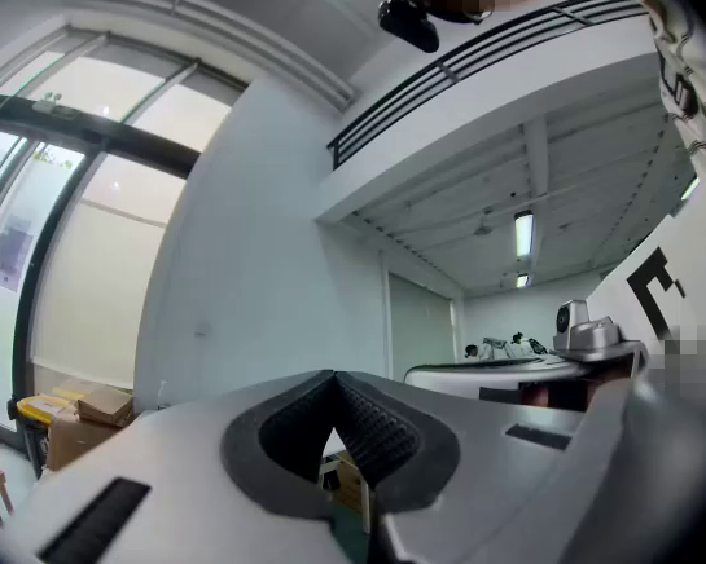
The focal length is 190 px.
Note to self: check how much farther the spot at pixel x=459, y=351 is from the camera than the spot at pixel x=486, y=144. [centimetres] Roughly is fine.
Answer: approx. 373 cm
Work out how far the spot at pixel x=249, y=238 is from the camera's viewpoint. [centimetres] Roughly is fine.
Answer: approx. 132 cm
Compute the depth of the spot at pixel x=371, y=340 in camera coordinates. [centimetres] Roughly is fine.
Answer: approx. 215 cm
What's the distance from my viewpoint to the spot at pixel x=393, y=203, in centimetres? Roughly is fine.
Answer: approx. 207 cm
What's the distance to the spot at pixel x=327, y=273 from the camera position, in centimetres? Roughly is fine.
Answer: approx. 185 cm
